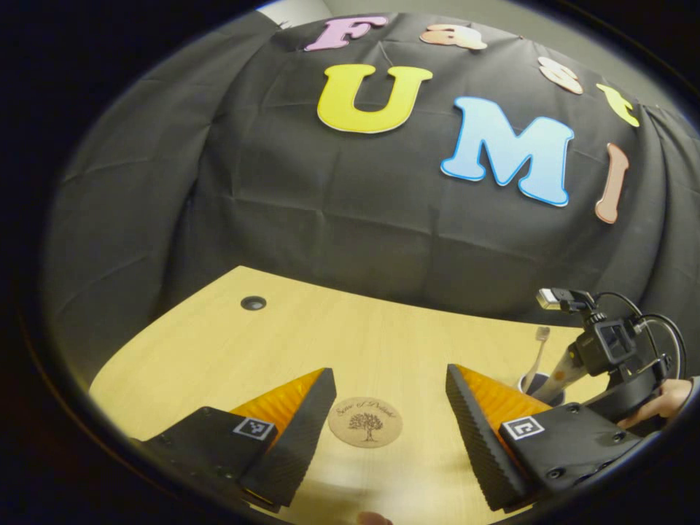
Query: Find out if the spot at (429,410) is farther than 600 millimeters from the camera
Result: No
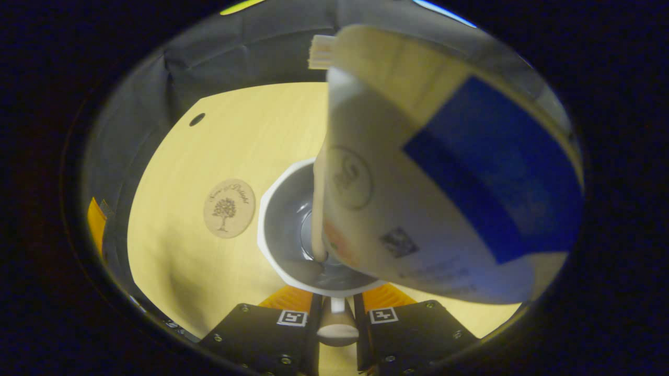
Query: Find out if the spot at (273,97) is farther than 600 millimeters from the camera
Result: No
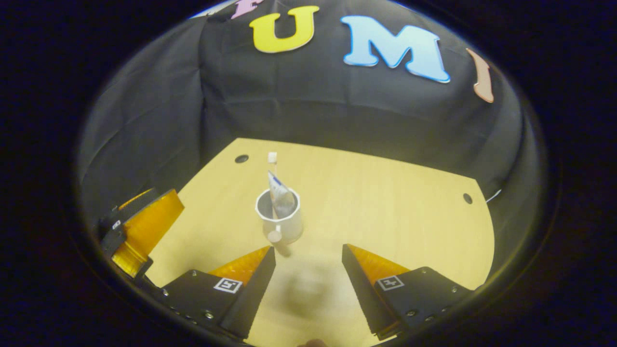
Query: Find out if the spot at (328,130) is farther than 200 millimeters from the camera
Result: Yes
